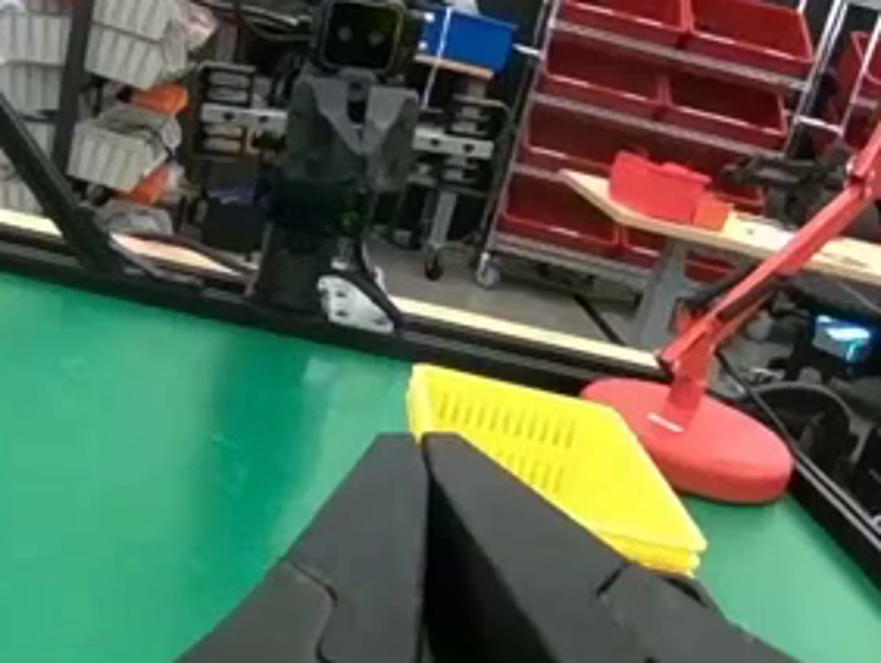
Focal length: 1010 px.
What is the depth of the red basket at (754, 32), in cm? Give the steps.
Physical size ≈ 42.5 cm
Opposite edges: (696, 21), (812, 46)
Size in the image = √((812 - 696)² + (46 - 21)²) = 119 px
Distance = focal length × physical size / size in the image = 1010 × 42.5 / 119 = 360.7 cm
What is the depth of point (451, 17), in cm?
359.5
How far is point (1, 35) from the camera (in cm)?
264.4
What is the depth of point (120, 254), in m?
0.738
